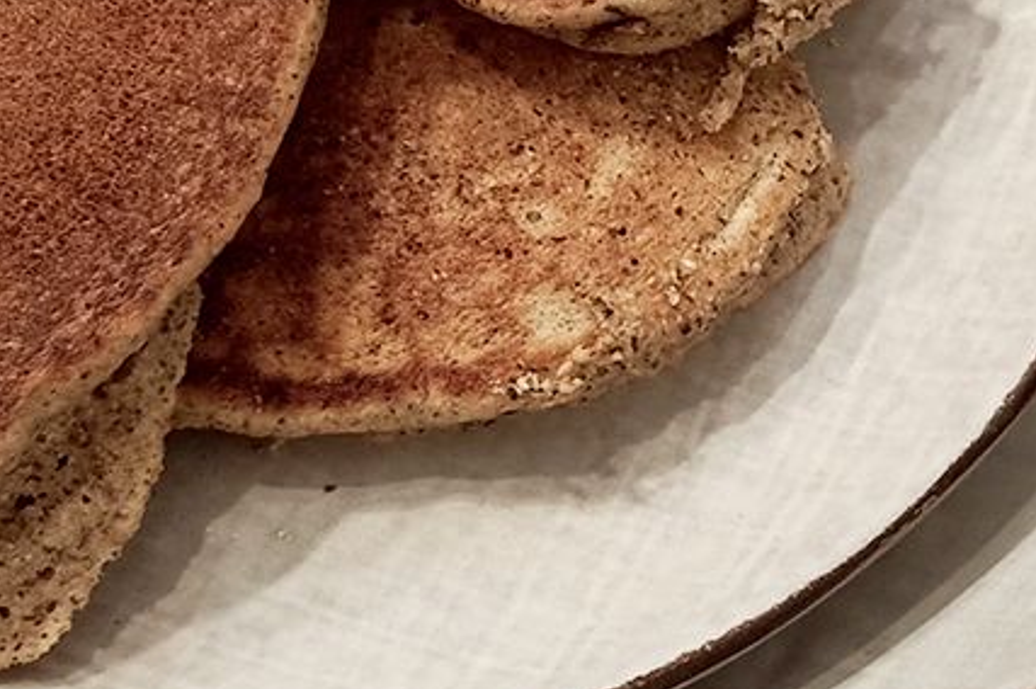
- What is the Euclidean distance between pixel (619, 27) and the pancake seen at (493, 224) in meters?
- Approximately 0.028m
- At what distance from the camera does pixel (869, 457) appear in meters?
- Approximately 0.359m
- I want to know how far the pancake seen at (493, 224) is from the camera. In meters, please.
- Approximately 0.359m
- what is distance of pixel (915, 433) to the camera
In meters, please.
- Approximately 0.360m
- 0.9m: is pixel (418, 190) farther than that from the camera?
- Nope
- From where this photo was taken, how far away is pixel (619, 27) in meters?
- Approximately 0.362m
